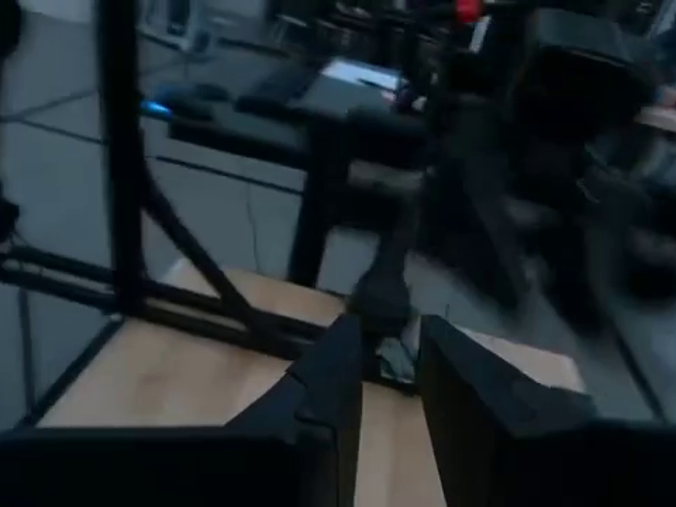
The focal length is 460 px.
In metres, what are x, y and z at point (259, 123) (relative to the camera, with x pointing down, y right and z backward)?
(-0.282, -0.169, -0.991)

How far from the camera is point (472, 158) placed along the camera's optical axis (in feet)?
0.693

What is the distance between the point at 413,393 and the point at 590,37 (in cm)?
57.9

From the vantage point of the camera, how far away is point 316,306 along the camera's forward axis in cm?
81.1

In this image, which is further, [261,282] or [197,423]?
[261,282]

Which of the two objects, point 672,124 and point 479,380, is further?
point 672,124

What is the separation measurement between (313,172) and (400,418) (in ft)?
1.685

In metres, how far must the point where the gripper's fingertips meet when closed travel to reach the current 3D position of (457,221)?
0.118

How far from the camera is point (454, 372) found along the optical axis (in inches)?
2.89

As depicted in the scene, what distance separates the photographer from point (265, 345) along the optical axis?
0.709 m

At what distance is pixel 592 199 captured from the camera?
0.673 ft

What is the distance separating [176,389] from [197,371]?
4.1 cm

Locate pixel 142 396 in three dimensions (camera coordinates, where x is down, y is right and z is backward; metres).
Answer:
(0.186, -0.254, -0.591)

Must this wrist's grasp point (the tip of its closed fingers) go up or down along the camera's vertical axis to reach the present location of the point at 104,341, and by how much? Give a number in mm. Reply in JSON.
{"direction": "down", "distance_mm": 108}

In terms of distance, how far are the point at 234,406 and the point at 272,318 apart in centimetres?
13.7

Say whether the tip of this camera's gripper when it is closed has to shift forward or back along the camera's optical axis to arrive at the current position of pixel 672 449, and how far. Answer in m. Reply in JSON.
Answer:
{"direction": "back", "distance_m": 0.074}

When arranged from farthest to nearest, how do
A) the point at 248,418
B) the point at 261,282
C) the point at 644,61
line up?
1. the point at 261,282
2. the point at 644,61
3. the point at 248,418

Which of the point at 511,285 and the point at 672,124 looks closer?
the point at 511,285

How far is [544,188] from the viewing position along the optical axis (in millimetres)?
207

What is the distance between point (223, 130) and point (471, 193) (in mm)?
830

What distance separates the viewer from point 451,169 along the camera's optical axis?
21.2 cm

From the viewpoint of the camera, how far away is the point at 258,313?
66.8 cm

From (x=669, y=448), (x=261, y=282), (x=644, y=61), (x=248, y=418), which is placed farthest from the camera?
(x=261, y=282)

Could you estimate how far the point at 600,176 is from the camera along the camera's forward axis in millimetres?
209

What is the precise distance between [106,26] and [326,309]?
0.532 m

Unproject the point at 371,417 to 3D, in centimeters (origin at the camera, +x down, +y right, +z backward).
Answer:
(22.9, 4.6, -63.6)

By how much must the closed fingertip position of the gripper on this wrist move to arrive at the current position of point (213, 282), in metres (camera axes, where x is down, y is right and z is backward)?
(0.020, -0.178, -0.505)
